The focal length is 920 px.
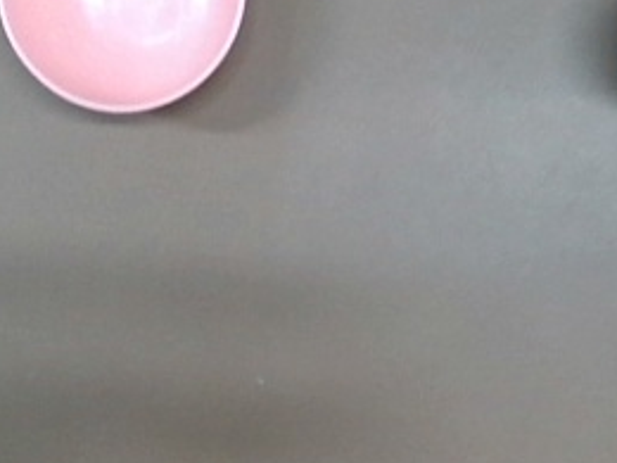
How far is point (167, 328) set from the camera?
553 millimetres

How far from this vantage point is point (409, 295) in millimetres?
536

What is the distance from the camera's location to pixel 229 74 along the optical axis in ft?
1.787

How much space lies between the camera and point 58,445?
564mm

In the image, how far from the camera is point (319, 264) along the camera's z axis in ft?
1.778

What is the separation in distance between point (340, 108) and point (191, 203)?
104mm

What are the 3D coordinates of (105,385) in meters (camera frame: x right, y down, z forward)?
(-0.121, 0.093, 0.559)

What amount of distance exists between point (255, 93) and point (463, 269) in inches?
6.26

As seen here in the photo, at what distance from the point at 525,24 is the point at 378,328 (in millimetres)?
195

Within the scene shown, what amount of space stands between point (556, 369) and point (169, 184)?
0.827 ft

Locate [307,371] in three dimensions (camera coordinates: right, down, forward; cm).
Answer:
(0.0, 8.3, 54.5)

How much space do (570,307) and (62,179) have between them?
30.9 cm

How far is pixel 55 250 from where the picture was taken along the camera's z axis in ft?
1.836

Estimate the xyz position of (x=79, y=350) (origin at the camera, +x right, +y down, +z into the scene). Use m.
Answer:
(-0.136, 0.072, 0.560)

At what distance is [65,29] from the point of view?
0.525 metres

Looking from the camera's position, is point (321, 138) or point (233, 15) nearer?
point (233, 15)

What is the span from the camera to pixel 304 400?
54.5 cm

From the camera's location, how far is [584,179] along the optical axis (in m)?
0.523

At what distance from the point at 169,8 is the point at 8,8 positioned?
8.6cm

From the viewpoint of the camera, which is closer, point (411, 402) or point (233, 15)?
point (233, 15)
